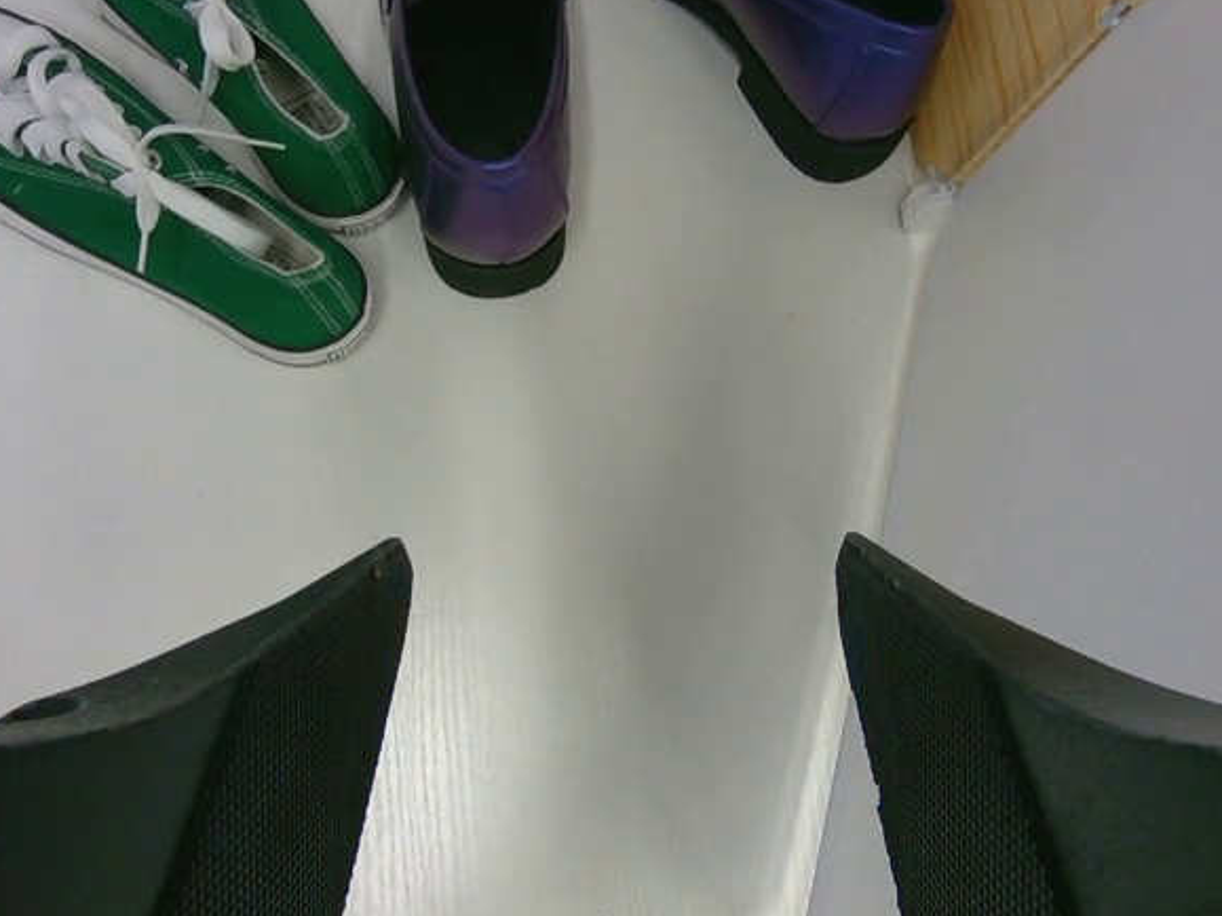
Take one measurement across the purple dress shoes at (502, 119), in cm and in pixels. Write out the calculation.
Actual size ≈ 7.3 cm
Edge pixels: (399, 119), (566, 119)
Size in pixels = 566 − 399 = 167 px
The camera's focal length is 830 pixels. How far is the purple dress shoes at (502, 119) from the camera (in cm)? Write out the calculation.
Distance from the camera = focal length × actual size ÷ size in pixels = 830 × 7.3 ÷ 167 = 36.3 cm
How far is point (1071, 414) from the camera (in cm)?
29.3
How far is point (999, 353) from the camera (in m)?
0.35
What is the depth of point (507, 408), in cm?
42.0
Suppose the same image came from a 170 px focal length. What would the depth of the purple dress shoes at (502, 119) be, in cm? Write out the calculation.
Distance from the camera = focal length × actual size ÷ size in pixels = 170 × 7.3 ÷ 167 = 7.4 cm
